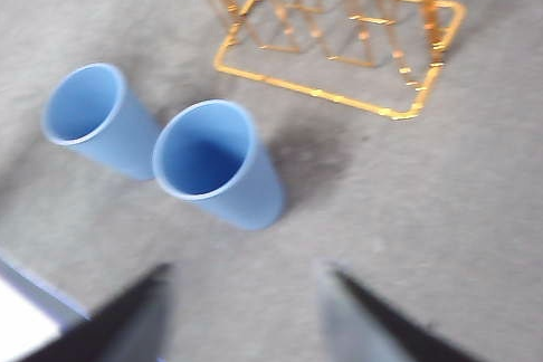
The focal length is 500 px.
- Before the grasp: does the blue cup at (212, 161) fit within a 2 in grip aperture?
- No.
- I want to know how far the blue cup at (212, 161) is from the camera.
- Roughly 17.3 in from the viewpoint.
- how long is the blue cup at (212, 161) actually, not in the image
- Around 4.3 in long.
